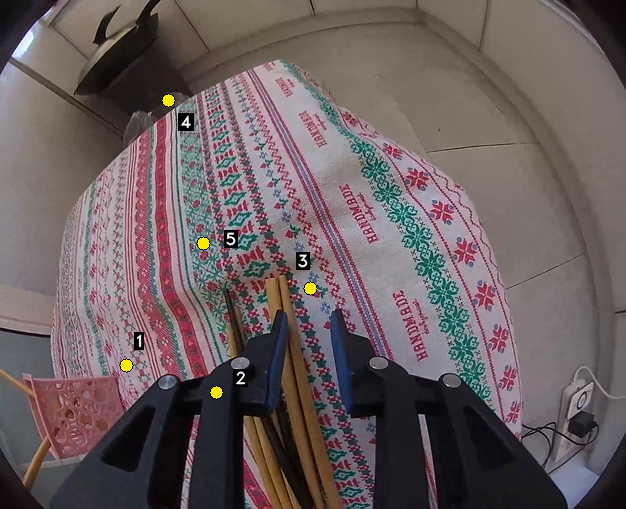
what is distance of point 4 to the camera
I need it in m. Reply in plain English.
0.484m, roughly.
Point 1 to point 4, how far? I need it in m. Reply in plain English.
Best guess: 0.678m.
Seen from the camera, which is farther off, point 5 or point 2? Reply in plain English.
Point 5, by depth.
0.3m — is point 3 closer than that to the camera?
yep
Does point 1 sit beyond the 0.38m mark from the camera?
nope
